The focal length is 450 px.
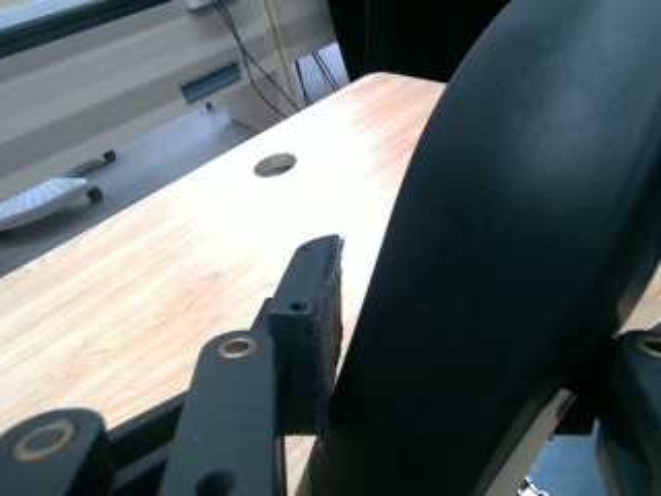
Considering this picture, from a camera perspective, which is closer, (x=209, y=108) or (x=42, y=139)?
(x=42, y=139)

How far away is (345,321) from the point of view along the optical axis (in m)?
0.32

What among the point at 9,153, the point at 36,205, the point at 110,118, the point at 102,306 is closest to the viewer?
the point at 102,306

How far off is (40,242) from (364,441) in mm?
1904

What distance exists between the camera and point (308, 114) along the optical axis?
592 millimetres

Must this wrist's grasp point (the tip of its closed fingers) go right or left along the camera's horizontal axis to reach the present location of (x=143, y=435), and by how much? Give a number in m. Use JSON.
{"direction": "left", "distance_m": 0.048}

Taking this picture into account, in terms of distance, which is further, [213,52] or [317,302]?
[213,52]

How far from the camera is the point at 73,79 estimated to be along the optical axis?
4.289ft

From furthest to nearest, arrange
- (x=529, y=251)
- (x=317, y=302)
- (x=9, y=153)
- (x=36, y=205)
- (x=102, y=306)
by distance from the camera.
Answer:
1. (x=36, y=205)
2. (x=9, y=153)
3. (x=102, y=306)
4. (x=317, y=302)
5. (x=529, y=251)

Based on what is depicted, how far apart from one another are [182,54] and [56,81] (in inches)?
13.87

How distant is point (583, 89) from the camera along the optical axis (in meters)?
0.06

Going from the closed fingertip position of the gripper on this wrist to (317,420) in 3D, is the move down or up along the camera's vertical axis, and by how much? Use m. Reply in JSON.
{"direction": "down", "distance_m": 0.024}

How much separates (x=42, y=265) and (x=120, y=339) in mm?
167

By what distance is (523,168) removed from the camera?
0.06 m

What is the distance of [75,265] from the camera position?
44.7cm

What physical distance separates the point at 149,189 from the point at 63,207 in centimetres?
31.4

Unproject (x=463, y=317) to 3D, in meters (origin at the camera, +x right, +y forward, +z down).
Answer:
(0.020, 0.066, 0.010)

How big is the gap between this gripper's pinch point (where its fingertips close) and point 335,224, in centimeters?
29.2

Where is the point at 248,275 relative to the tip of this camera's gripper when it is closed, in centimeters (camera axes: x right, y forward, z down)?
(-8.6, 26.6, 1.6)

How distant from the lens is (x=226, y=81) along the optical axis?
60.37 inches

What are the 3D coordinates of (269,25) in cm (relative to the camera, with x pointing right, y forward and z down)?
(-19.8, 150.5, -73.6)

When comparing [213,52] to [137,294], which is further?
[213,52]

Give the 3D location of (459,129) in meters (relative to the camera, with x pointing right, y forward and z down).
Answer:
(0.020, 0.068, -0.018)

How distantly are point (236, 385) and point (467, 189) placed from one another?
4.4cm

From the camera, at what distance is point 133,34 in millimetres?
1342

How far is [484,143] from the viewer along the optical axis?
0.07m
